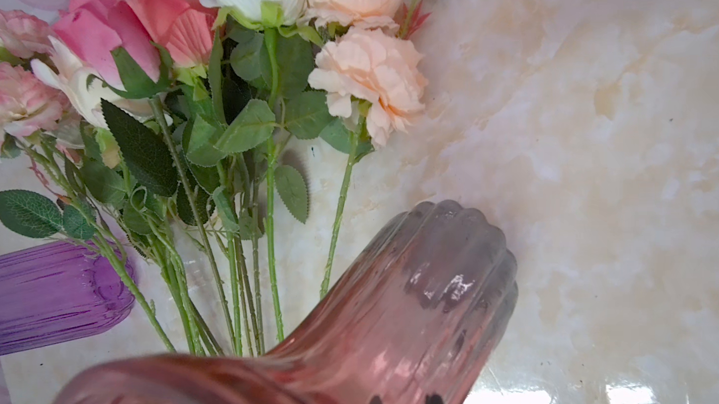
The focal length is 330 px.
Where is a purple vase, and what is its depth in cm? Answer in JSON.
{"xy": [43, 295], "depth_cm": 31.2}
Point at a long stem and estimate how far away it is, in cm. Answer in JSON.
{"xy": [156, 102], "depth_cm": 24.0}
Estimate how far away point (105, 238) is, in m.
0.312
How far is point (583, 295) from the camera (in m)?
0.231
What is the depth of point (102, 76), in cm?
21.7
